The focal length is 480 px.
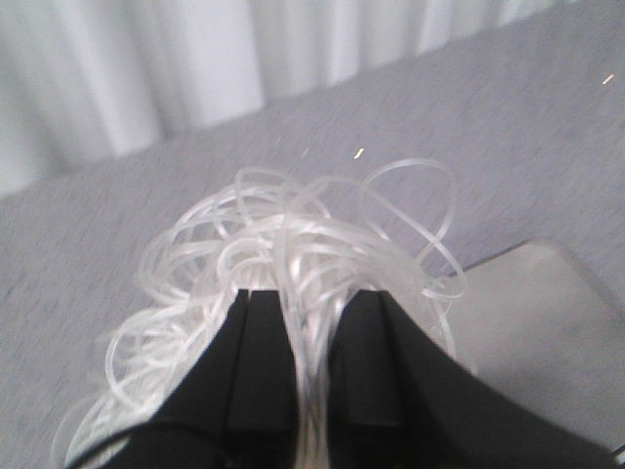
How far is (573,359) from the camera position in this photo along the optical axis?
0.312 meters

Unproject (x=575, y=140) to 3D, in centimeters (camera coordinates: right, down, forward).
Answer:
(28.1, -7.8, 51.7)

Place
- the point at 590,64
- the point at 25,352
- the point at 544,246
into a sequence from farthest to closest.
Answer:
1. the point at 590,64
2. the point at 544,246
3. the point at 25,352

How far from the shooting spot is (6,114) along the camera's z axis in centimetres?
45.5

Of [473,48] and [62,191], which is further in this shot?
[473,48]

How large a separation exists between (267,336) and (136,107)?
1.549 feet

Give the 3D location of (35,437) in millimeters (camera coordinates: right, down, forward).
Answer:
(-191, 154, 331)

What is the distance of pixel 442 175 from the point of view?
491 mm

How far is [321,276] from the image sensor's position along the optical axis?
129 mm

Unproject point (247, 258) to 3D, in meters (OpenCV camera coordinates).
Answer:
(-0.026, 0.018, 0.190)

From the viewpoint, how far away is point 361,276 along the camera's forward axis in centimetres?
13.9

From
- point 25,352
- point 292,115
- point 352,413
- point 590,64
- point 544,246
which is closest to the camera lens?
point 352,413

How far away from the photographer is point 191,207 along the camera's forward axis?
0.475 metres

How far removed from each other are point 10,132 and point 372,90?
15.70 inches

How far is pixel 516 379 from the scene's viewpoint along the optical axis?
0.304 meters

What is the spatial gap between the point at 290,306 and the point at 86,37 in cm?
41.4

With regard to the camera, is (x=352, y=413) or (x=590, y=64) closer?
(x=352, y=413)

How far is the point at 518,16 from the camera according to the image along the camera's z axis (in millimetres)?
686

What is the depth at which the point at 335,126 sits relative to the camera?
1.823 ft

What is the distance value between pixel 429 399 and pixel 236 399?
0.030 m

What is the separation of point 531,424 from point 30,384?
390 millimetres

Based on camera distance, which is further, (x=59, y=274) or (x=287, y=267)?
(x=59, y=274)
